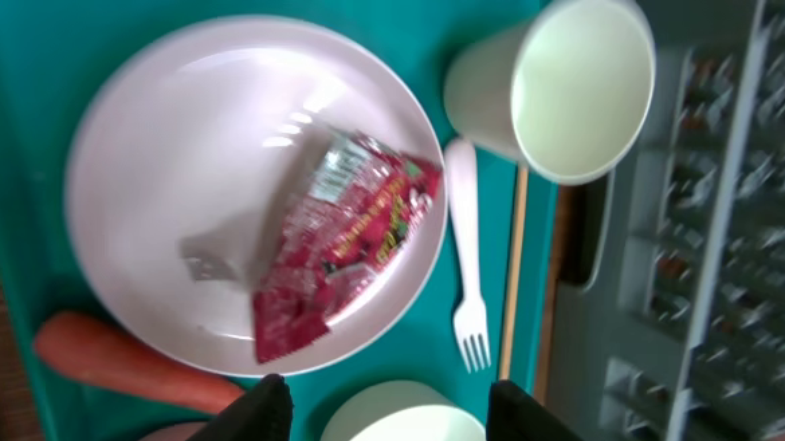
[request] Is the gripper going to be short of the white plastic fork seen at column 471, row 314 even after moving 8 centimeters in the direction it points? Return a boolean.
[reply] True
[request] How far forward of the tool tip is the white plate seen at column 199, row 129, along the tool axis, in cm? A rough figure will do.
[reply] 15 centimeters.
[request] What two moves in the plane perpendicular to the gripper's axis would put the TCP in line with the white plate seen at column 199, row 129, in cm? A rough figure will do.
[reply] 9 centimeters left; 3 centimeters up.
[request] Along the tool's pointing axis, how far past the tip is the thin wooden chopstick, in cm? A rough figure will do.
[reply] 20 centimeters.
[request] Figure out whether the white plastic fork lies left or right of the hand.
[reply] Right.
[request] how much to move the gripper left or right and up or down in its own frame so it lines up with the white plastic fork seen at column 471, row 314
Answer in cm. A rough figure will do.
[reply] 6 centimeters right; 10 centimeters down.
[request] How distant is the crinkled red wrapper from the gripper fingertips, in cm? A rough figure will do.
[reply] 13 centimeters.
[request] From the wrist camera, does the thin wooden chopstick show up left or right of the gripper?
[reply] Right.
